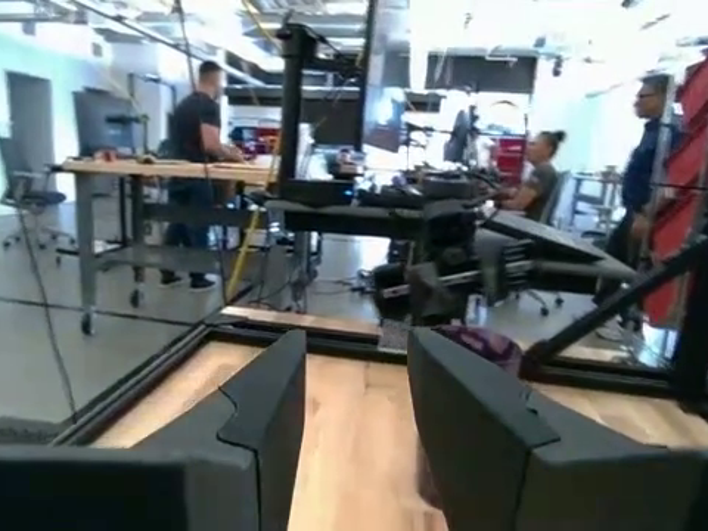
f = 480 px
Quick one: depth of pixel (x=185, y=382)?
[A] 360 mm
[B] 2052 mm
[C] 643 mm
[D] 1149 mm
[C]
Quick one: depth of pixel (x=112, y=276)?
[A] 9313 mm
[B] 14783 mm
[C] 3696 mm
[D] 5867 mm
[C]
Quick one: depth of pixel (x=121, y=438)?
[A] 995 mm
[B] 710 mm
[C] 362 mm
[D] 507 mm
[D]
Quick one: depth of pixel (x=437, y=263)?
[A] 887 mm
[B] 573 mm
[B]
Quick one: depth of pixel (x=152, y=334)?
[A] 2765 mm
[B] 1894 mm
[A]
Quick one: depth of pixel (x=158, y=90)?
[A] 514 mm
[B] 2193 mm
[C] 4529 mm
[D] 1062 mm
[C]
